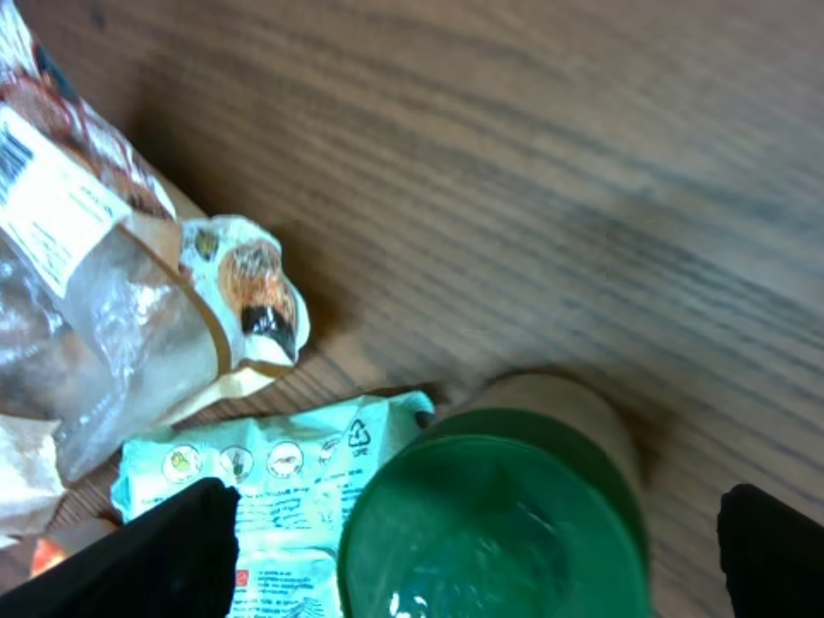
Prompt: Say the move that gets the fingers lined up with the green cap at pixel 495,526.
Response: 0.1 centimeters right and 1.1 centimeters down in the gripper's frame.

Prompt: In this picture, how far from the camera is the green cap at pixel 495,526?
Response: Estimated at 10.6 centimeters.

